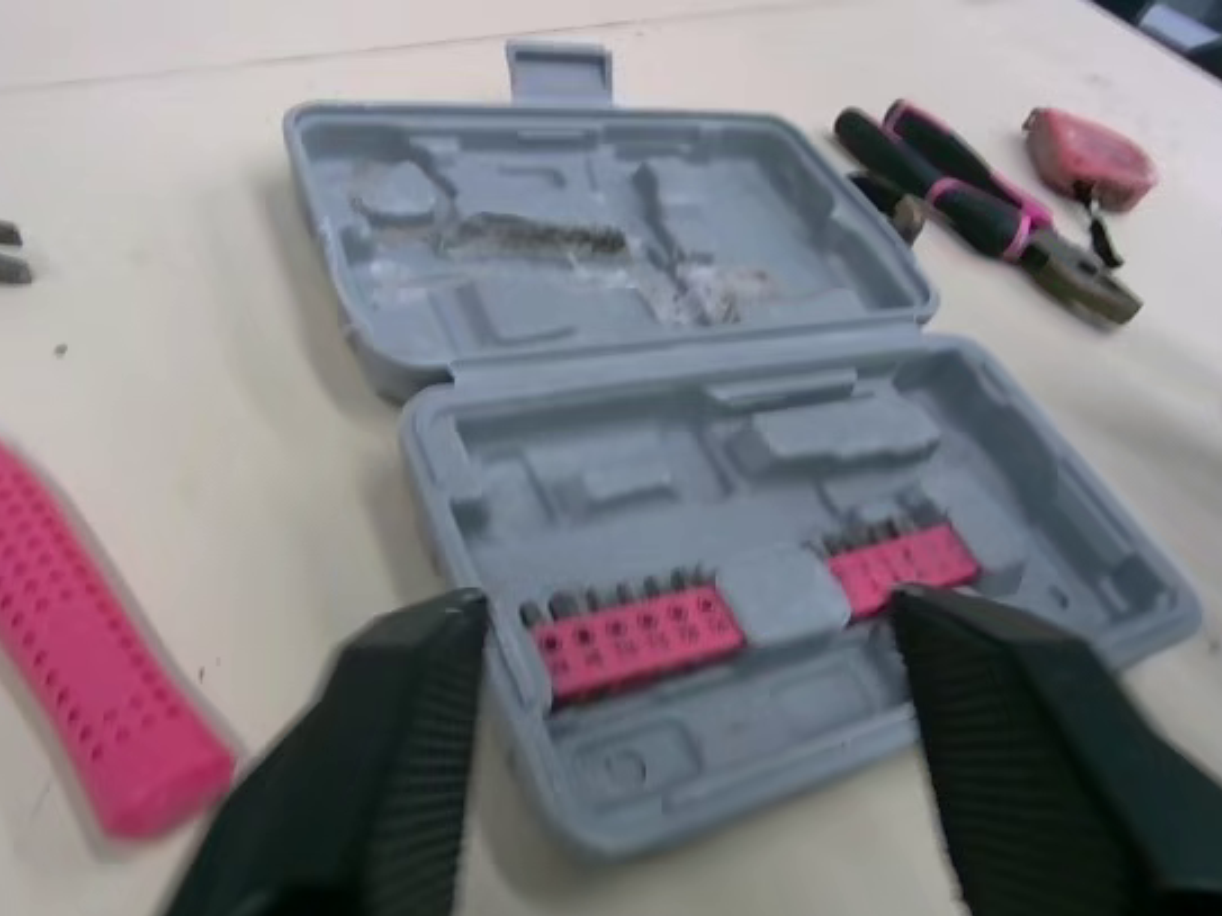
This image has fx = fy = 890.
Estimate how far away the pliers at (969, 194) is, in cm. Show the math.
Physical size ≈ 15.6 cm
Edge pixels: (853, 108), (1133, 315)
Size in pixels = √((1133 − 853)² + (315 − 108)²) = 348 px
Depth = focal length × physical size / size in pixels = 890 × 15.6 / 348 = 39.9 cm
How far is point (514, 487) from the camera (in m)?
0.224
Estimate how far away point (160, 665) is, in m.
0.178
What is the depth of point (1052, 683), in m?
0.072
